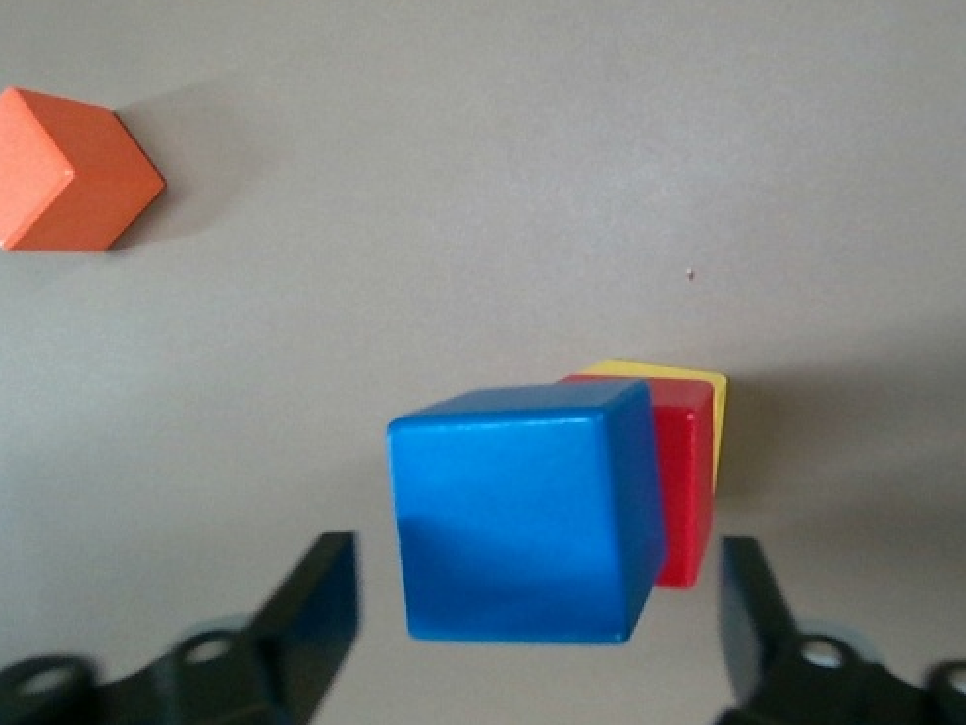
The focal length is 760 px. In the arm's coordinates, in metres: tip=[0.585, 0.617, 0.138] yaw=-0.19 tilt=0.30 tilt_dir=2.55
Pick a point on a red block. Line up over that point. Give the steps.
Red block: at (680, 401)
Where the gripper would land: (545, 568)
Offset right in the picture ≈ 0.023 m
Offset up in the picture ≈ 0.032 m
Picture right, in the arm's axes = (cos(yaw), sin(yaw)) = (cos(-0.19), sin(-0.19)) = (0.982, -0.189)
Picture up, in the arm's axes = (-sin(yaw), cos(yaw)) = (0.189, 0.982)
Move = offset right × picture right + offset up × picture up = 0.023 × (0.982, -0.189) + 0.032 × (0.189, 0.982) = (0.029, 0.027) m
Target = tip + move = (0.585, 0.617) + (0.029, 0.027) = (0.614, 0.644) m
Distance to move = √(0.029² + 0.027²) = 0.040 m
Lined up before moving (within 0.02 m)? 0.040 ≥ 0.02, so no
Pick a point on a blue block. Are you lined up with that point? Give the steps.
Blue block: at (527, 486)
Where the gripper would land: (545, 568)
Offset right in the picture ≈ 0.002 m
Offset up in the picture ≈ 0.022 m
Picture right, in the arm's axes = (cos(yaw), sin(yaw)) = (cos(-0.19), sin(-0.19)) = (0.982, -0.189)
Picture up, in the arm's axes = (-sin(yaw), cos(yaw)) = (0.189, 0.982)
Move = offset right × picture right + offset up × picture up = 0.002 × (0.982, -0.189) + 0.022 × (0.189, 0.982) = (0.006, 0.021) m
Target = tip + move = (0.585, 0.617) + (0.006, 0.021) = (0.591, 0.638) m
Distance to move = √(0.006² + 0.021²) = 0.022 m
Lined up (within 0.02 m)? 0.022 ≥ 0.02, so no
